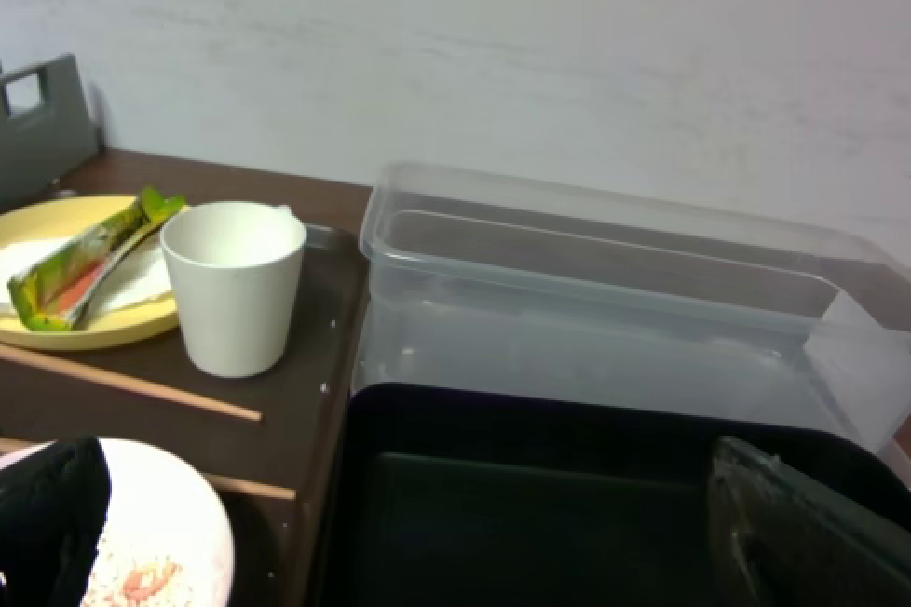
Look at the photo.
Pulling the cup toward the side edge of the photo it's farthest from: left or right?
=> right
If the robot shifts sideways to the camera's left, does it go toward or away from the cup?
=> toward
